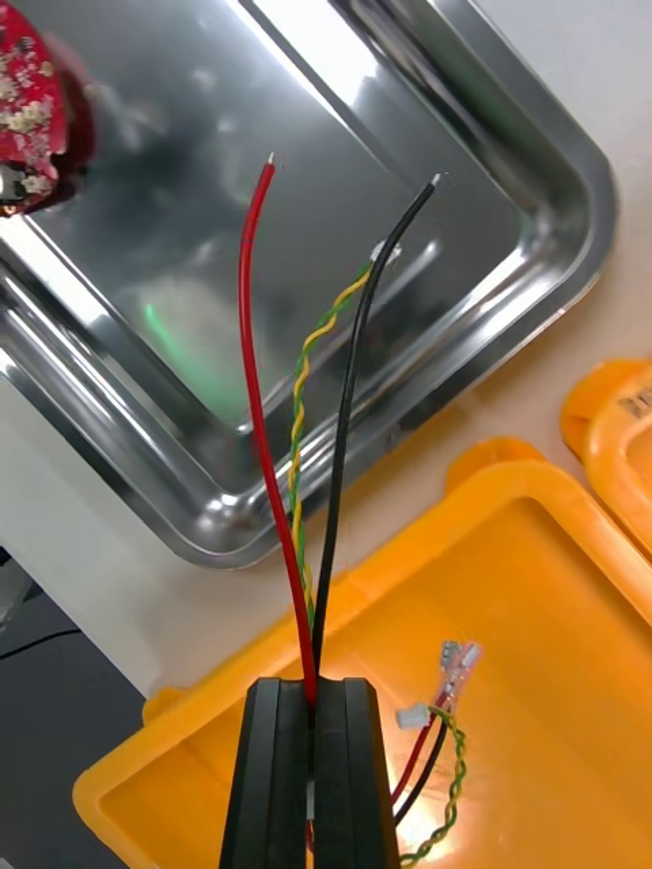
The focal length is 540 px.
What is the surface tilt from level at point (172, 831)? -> 84°.
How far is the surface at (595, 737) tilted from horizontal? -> 1°.
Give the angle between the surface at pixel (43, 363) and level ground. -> 63°.
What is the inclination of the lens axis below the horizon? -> 72°.
